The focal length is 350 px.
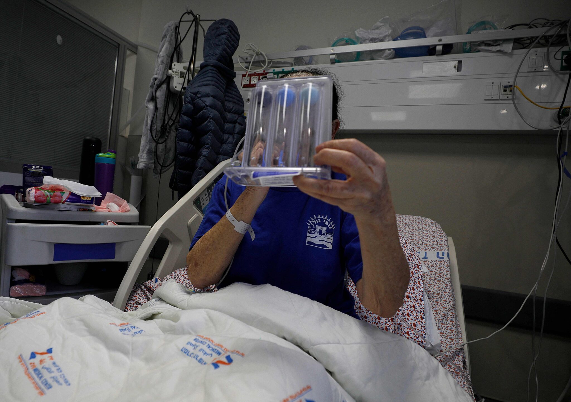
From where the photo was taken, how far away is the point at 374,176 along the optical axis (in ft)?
1.65

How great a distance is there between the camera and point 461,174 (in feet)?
6.28

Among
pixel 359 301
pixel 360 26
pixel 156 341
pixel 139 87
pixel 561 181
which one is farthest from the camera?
pixel 139 87

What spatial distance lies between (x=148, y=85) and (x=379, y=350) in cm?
278

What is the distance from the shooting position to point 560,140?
1683mm

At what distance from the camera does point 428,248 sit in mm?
1485

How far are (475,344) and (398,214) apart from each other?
2.62 ft

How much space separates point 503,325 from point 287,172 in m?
1.84

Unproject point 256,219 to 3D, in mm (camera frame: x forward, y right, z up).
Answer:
(978, -81, -52)

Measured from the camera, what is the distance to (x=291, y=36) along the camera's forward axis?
7.79ft

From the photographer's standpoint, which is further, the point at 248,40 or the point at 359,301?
the point at 248,40

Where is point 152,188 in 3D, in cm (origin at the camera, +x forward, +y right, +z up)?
(283, -108, 10)

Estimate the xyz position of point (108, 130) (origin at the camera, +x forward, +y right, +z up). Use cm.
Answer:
(261, -133, 53)

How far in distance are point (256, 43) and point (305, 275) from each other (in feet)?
6.77

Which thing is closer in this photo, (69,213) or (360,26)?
(69,213)

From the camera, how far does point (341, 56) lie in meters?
2.06

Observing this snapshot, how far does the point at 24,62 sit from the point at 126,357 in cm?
220

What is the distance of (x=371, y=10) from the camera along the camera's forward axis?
2158 millimetres

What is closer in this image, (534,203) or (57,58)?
(534,203)

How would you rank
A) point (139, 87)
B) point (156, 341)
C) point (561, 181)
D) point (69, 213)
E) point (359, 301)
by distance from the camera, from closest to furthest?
point (156, 341), point (359, 301), point (69, 213), point (561, 181), point (139, 87)

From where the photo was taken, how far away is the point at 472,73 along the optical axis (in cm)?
178

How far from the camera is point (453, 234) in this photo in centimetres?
193

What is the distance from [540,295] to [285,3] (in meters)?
2.33
